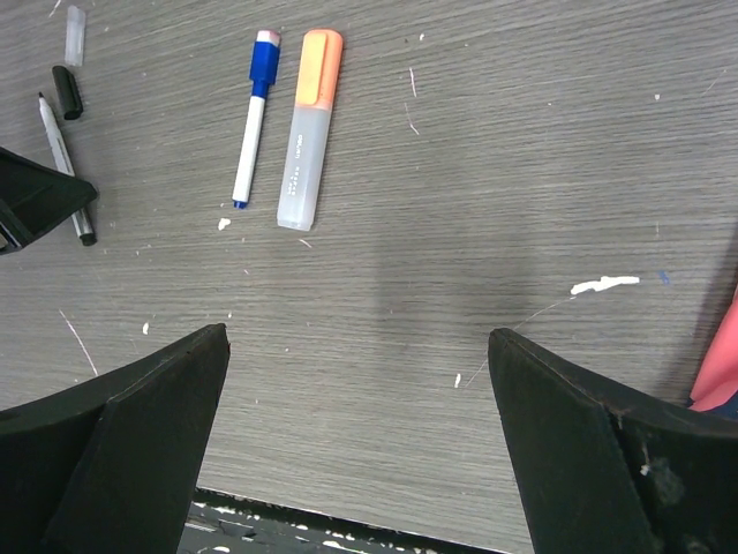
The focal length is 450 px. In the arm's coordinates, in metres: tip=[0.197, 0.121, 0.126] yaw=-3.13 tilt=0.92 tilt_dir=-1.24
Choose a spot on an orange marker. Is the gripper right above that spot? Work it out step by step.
Orange marker: at (321, 45)
Spot straight below the gripper: (437, 310)
Gap right in the picture: about -0.062 m
Gap up in the picture: about 0.152 m
Picture right, in the arm's axes = (cos(yaw), sin(yaw)) = (cos(-3.13), sin(-3.13)) = (-1.000, -0.012)
Picture up, in the arm's axes = (-sin(yaw), cos(yaw)) = (0.012, -1.000)
Move = gap right * picture right + gap up * picture up = -0.062 * (-1.000, -0.012) + 0.152 * (0.012, -1.000) = (0.064, -0.151) m
Target = tip + move = (0.197, 0.121) + (0.064, -0.151) = (0.261, -0.030) m
Distance to move = sqrt(0.064^2 + (-0.151)^2) = 0.164 m
Lined up (within 0.02 m)? 0.164 >= 0.02, so no
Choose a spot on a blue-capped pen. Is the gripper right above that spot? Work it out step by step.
Blue-capped pen: at (265, 58)
Spot straight below the gripper: (437, 310)
Gap right in the picture: about -0.103 m
Gap up in the picture: about 0.154 m
Picture right, in the arm's axes = (cos(yaw), sin(yaw)) = (cos(-3.13), sin(-3.13)) = (-1.000, -0.012)
Picture up, in the arm's axes = (-sin(yaw), cos(yaw)) = (0.012, -1.000)
Move = gap right * picture right + gap up * picture up = -0.103 * (-1.000, -0.012) + 0.154 * (0.012, -1.000) = (0.105, -0.153) m
Target = tip + move = (0.197, 0.121) + (0.105, -0.153) = (0.302, -0.032) m
Distance to move = sqrt(0.105^2 + (-0.153)^2) = 0.186 m
Lined up (within 0.02 m)? 0.186 >= 0.02, so no
